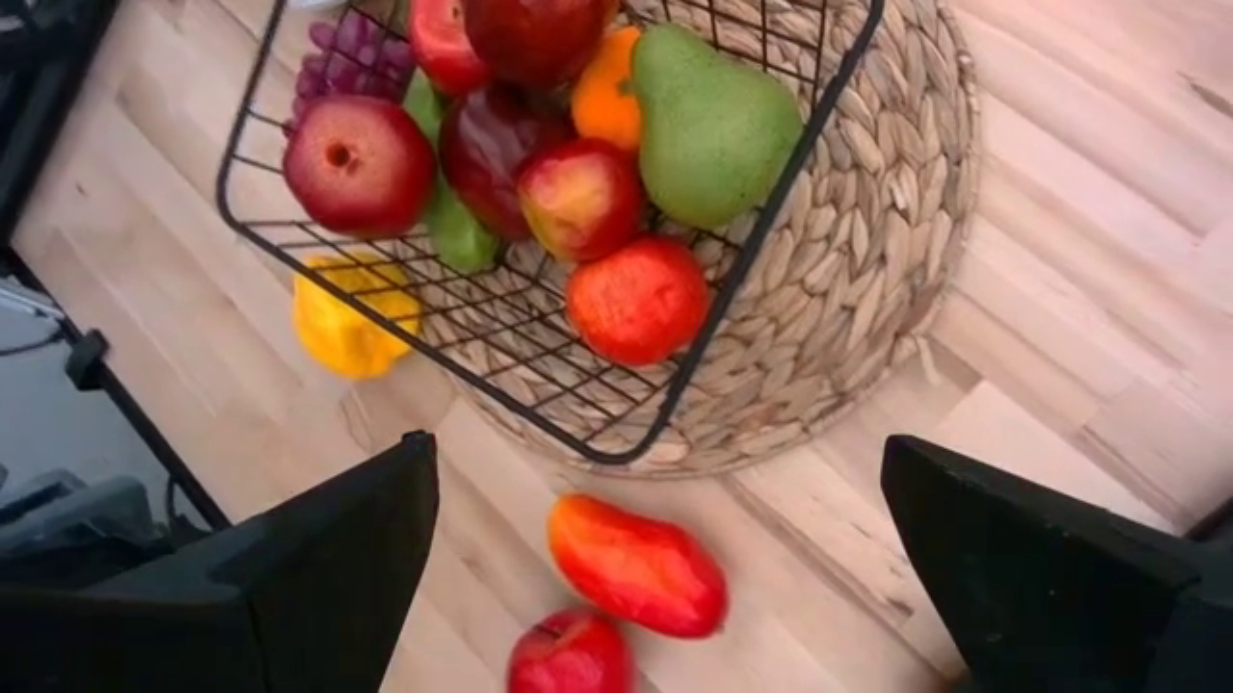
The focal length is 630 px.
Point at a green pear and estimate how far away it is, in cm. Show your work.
Pixel: (713, 120)
Opposite edges: (657, 204), (735, 63)
Size in pixels = sqrt((735 - 657)^2 + (204 - 63)^2) = 161 px
Physical size ≈ 7.2 cm
Distance = focal length * physical size / size in pixels = 630 * 7.2 / 161 = 28.2 cm
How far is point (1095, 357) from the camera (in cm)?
32.2
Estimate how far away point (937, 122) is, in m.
0.338
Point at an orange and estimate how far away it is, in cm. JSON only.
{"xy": [611, 104], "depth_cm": 33.4}
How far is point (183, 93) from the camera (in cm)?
54.1
